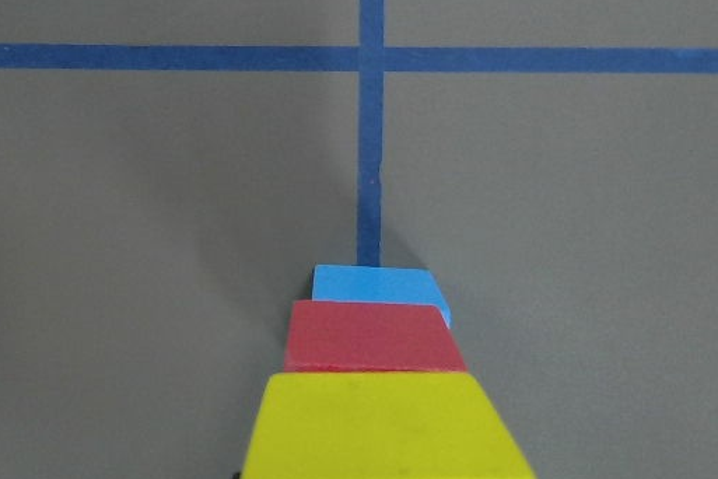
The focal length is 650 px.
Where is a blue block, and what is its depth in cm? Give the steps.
Position in the image: (336, 283)
Edge pixels: (315, 274), (443, 299)
Apparent size = √((443 - 315)² + (299 - 274)²) = 130 px
True size ≈ 5.2 cm
Depth = focal length × true size / apparent size = 650 × 5.2 / 130 = 26.0 cm
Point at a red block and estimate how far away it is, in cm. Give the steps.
Position in the image: (333, 335)
Edge pixels: (289, 336), (451, 336)
Apparent size = 451 - 289 = 162 px
True size ≈ 4.5 cm
Depth = focal length × true size / apparent size = 650 × 4.5 / 162 = 18.1 cm
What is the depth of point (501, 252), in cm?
26.9
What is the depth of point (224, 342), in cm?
27.5
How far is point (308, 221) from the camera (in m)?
0.27
